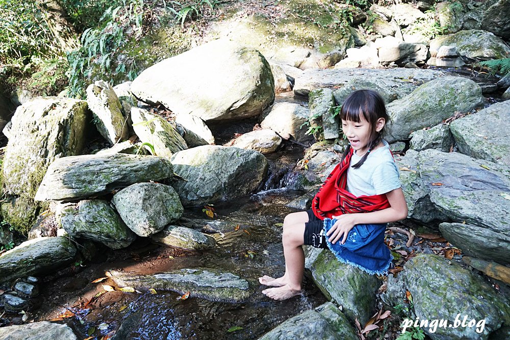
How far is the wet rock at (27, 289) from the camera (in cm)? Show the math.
Endpoints: (14, 285), (38, 293)
Real size ~ 23.4 cm
Size in the image = sqrt((38 - 14)**2 + (293 - 285)**2) = 25 px
Focal length ~ 330 px
Distance = focal length * real size / size in the image = 330 * 23.4 / 25 = 308.9 cm
